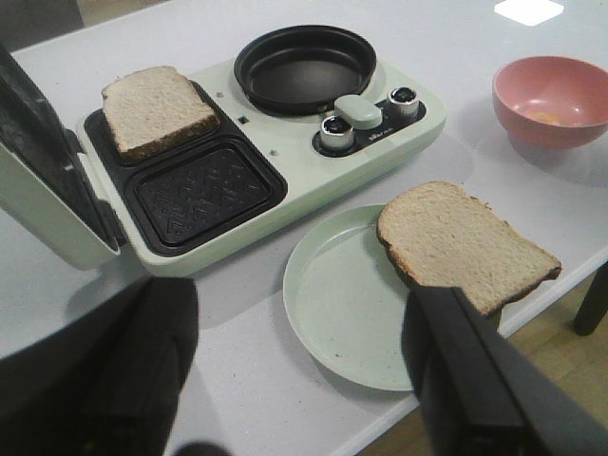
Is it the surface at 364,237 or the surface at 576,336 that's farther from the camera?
surface at 576,336

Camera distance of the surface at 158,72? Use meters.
0.56

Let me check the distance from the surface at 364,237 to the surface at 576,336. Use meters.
0.99

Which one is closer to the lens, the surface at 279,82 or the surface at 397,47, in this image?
surface at 279,82

